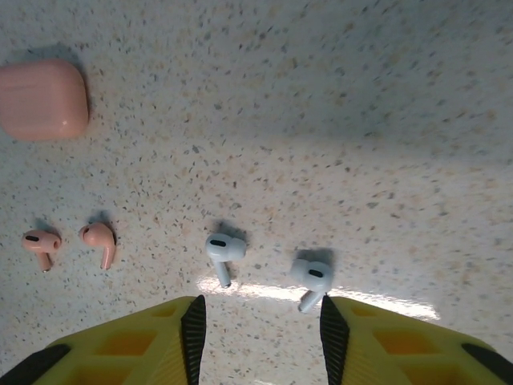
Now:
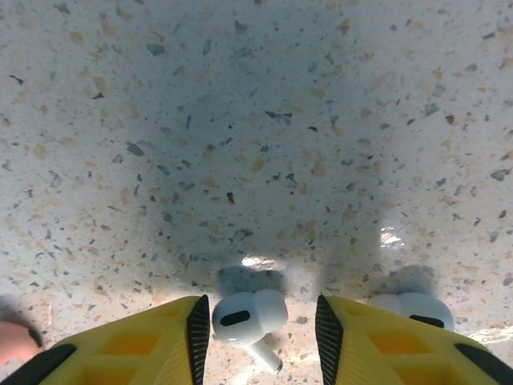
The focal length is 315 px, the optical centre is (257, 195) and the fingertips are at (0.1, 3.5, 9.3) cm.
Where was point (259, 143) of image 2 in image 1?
[254, 160]
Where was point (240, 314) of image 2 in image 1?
[221, 243]
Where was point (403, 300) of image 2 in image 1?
[312, 264]
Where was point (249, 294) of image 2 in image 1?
[230, 237]
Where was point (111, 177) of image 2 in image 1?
[180, 160]
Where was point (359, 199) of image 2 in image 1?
[298, 200]
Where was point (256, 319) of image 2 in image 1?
[228, 249]
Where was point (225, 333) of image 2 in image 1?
[209, 248]
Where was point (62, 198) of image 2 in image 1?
[154, 165]
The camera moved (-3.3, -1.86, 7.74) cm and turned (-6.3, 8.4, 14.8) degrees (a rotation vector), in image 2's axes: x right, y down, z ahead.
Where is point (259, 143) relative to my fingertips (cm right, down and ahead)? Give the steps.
In image 1: (254, 160)
Lens distortion: small
Without the rotation = (254, 160) rotated by (6.3, -8.4, -14.8) degrees = (194, 132)
Parallax in x = 194 - 259 = -65 px
Pixels from centre = 194 - 257 = -63 px
Depth = (focal length × move right - pixels from centre × move ahead) / parallax = (315 × (-3.3) - (-63) × 7.74) / (-65) = (-1039.5 - (-487.62)) / (-65) = -551.88 / (-65) = 8.5 cm
Right of the camera = (x - centre x) × depth / focal length = (259 - 257) × 8.5 / 315 = 0.1 cm
Down from the camera = (y - centre y) × depth / focal length = (143 - 195) × 8.5 / 315 = -1.4 cm
From the fingertips = (right, down, depth) - fingertips = (0.1, -1.4, 8.5) - (0.1, 3.5, 9.3) = (0.0, -4.9, -0.8) cm
Between the fingers? no
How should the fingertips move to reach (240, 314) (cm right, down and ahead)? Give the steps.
In image 1: (221, 243)
Lens distortion: small
Without the rotation = (221, 243) rotated by (6.3, -8.4, -14.8) degrees = (184, 223)
Parallax in y = 223 - 314 = -91 px
Pixels from centre = 223 - 195 = 28 px
Depth = (focal length × move down - pixels from centre × move ahead) / parallax = (315 × (-1.86) - 28 × 7.74) / (-91) = (-585.9 - 216.72) / (-91) = -802.62 / (-91) = 8.8 cm
Right of the camera = (x - centre x) × depth / focal length = (240 - 257) × 8.8 / 315 = -0.5 cm
Down from the camera = (y - centre y) × depth / focal length = (314 - 195) × 8.8 / 315 = 3.3 cm
From the fingertips = (right, down, depth) - fingertips = (-0.5, 3.3, 8.8) - (0.1, 3.5, 9.3) = (-0.6, -0.2, -0.5) cm
Between the fingers? yes
